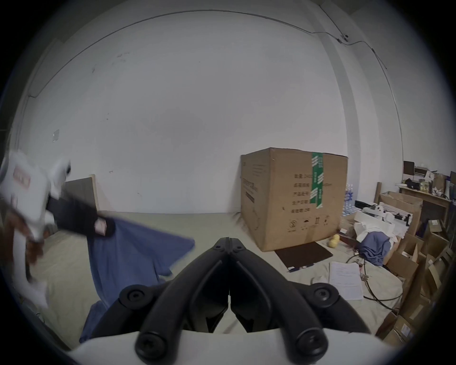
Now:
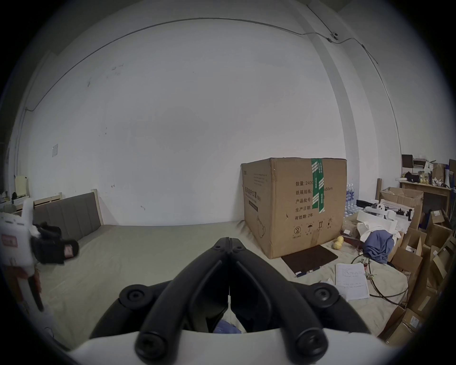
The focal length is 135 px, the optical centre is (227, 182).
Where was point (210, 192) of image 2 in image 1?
[207, 181]
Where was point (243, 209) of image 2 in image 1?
[239, 201]
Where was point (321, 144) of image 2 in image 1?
[323, 141]
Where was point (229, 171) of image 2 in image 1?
[228, 161]
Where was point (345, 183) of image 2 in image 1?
[345, 182]
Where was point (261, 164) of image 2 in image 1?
[260, 154]
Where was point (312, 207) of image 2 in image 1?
[310, 201]
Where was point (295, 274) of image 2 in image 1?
[287, 268]
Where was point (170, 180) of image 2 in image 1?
[168, 168]
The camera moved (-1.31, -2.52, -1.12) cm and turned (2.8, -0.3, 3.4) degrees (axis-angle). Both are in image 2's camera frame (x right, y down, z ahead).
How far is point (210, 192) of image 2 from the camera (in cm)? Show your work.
Match in image 1: (207, 181)
Lens distortion: small
Corrected for the turn = (207, 181) rotated by (-2.8, 0.3, -3.4) degrees = (208, 189)
Shift in y = 189 − 192 = -3 px, too small to triangulate
Depth ≈ 114.8 cm
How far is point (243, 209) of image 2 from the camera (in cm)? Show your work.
Match in image 1: (239, 201)
Lens distortion: small
Corrected for the turn = (239, 201) rotated by (-2.8, 0.3, -3.4) degrees = (241, 207)
Shift in x = 241 − 243 = -2 px, too small to triangulate
Depth ≈ 119.8 cm
